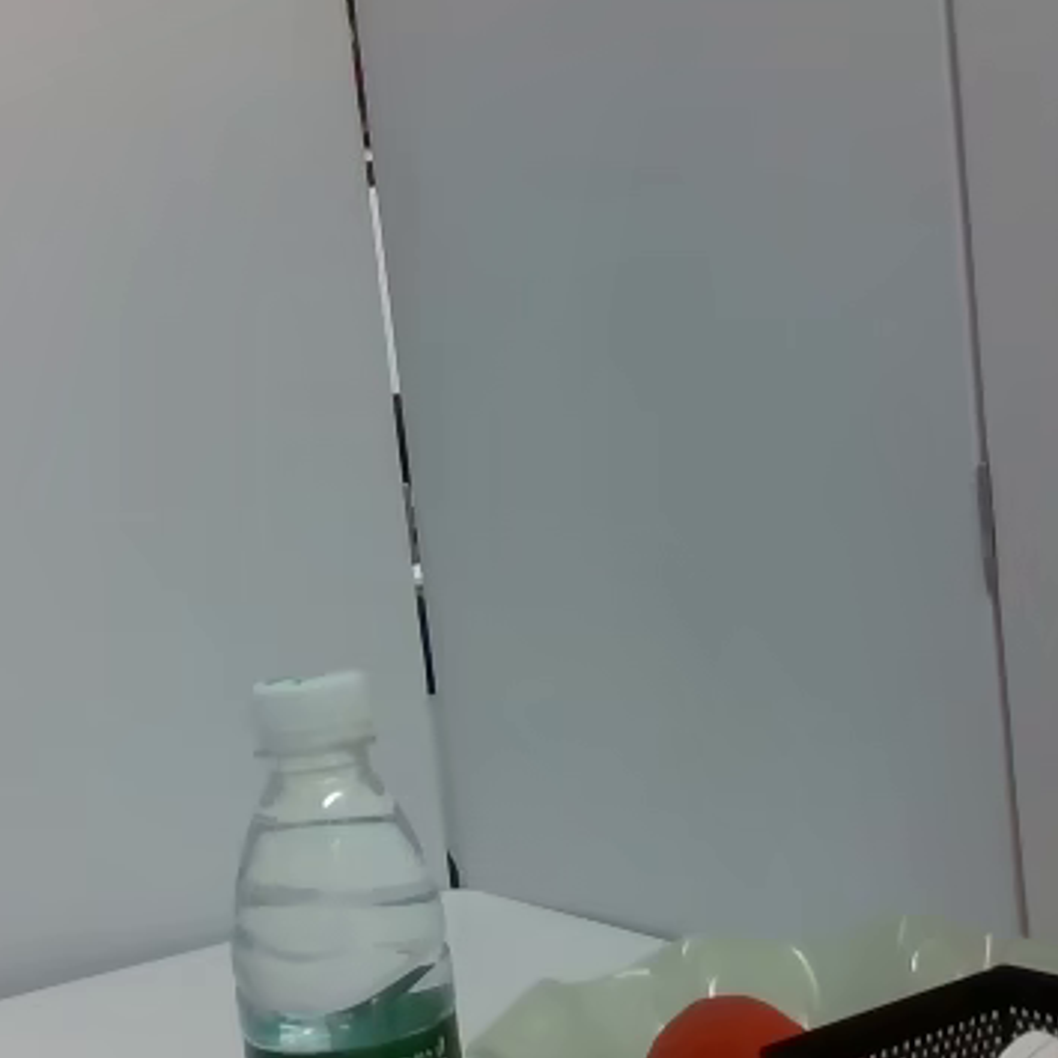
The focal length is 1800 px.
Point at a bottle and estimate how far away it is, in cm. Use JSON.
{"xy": [344, 973], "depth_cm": 48.0}
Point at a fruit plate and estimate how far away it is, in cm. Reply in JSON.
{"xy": [564, 1056], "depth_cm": 57.6}
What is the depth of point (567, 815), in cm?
92.7
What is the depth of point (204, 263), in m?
0.948
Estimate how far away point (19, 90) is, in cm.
89.9
